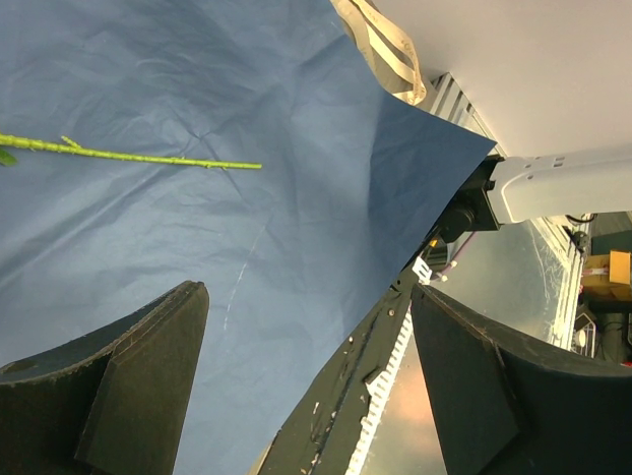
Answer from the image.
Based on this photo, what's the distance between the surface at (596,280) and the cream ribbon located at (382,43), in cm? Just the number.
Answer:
289.8
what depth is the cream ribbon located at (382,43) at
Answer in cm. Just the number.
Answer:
59.1
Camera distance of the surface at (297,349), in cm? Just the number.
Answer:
42.9
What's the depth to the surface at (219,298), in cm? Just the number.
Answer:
38.7
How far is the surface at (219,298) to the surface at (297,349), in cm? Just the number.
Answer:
10.4
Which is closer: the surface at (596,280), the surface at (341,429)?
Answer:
surface at (341,429)
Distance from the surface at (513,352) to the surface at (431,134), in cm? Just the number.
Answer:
44.2
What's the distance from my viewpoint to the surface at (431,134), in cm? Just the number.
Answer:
48.4
